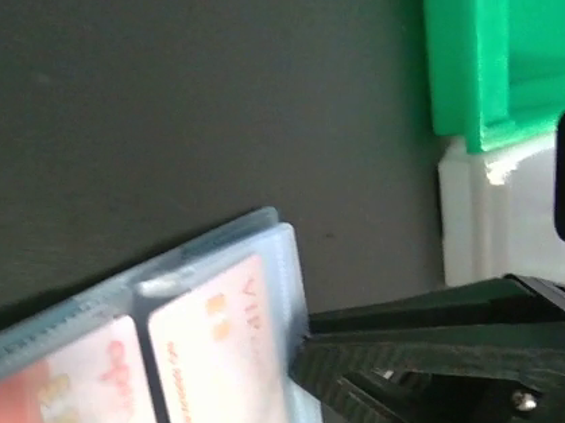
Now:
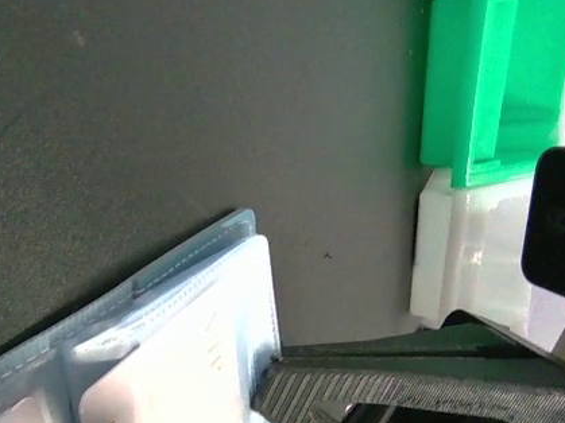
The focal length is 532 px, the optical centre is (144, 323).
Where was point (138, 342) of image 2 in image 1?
moved
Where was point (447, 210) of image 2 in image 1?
[467, 177]
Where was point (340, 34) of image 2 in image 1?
[315, 25]
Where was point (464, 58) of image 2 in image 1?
[461, 24]
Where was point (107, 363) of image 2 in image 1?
moved
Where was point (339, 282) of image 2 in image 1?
[351, 261]
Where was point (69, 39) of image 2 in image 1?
[34, 80]
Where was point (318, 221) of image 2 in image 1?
[317, 205]
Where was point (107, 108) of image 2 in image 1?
[77, 131]
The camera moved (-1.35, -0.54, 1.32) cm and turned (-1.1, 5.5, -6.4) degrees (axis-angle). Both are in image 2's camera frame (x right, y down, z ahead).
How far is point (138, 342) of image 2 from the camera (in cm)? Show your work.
In image 1: it moved, so can't triangulate
Estimated depth: about 10.0 cm
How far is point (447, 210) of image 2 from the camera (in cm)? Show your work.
In image 1: (467, 177)
Lens distortion: small
Corrected for the turn = (467, 177) rotated by (1.1, -5.5, 6.4) degrees = (416, 206)
Parallax in x = 416 - 447 = -31 px
Pixels from centre = 416 - 144 = 272 px
Depth = (focal length * move right - pixels from centre * move ahead) / parallax = (532 * (-1.35) - 272 * 1.32) / (-31) = (-718.2 - 359.04) / (-31) = -1077.24 / (-31) = 34.7 cm
